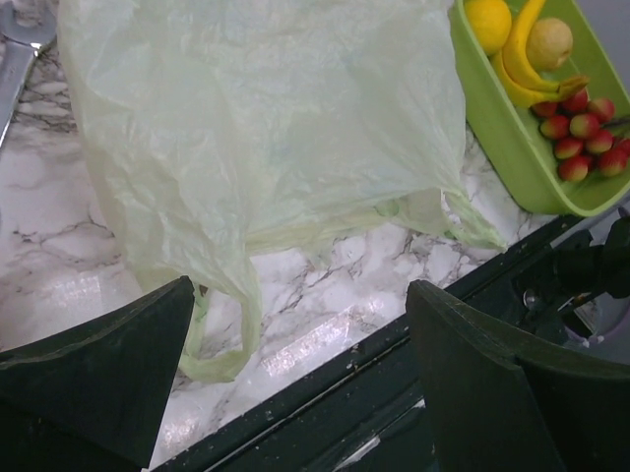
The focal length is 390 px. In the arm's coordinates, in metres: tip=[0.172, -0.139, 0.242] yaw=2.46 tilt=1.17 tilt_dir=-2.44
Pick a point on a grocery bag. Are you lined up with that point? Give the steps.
Grocery bag: pixel (250, 127)
Where the gripper would land if it went straight down: (208, 320)
Offset right in the image ≈ 0.019 m
Offset up in the image ≈ 0.175 m
Image right, in the arm's axes = (cos(yaw), sin(yaw)) = (cos(2.46), sin(2.46)) = (-0.777, 0.630)
Image up, in the arm's axes = (-sin(yaw), cos(yaw)) = (-0.630, -0.777)
Move = offset right × image right + offset up × image up = 0.019 × (-0.777, 0.630) + 0.175 × (-0.630, -0.777) = (-0.125, -0.124) m
Target = tip + move = (0.172, -0.139) + (-0.125, -0.124) = (0.047, -0.263) m
Length of the move = √((-0.125)² + (-0.124)²) = 0.176 m
Lined up (within 0.02 m)? 0.176 ≥ 0.02, so no
